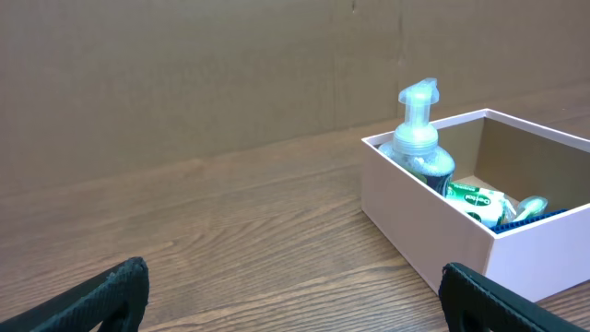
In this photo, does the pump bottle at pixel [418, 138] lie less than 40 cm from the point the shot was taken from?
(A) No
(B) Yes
B
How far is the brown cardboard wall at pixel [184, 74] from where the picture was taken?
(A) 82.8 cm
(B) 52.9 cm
B
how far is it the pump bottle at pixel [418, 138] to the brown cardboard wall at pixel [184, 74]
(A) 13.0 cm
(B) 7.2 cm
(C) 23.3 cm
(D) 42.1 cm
D
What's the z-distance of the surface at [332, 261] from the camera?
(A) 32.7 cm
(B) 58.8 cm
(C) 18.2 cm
A
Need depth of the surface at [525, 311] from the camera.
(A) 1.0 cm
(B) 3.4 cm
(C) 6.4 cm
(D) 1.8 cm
C
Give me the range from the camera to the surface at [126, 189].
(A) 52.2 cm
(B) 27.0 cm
A
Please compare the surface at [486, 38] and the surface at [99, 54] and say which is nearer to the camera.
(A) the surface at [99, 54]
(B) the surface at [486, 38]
A
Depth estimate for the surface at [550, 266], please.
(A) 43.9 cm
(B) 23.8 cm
B
